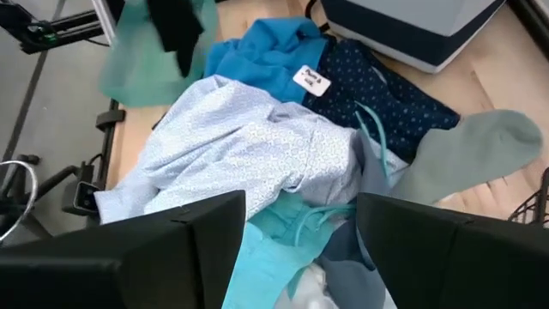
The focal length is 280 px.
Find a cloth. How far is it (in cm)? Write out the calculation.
Pixel: (176, 31)
Edge pixels: (160, 41), (201, 24)
Apparent size = √((201 − 160)² + (41 − 24)²) = 44 px
Physical size ≈ 6.3 cm
Distance from the camera = focal length × physical size / apparent size = 280 × 6.3 / 44 = 40.1 cm
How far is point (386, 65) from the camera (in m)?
0.459
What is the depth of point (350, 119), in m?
0.404
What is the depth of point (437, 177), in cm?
35.3
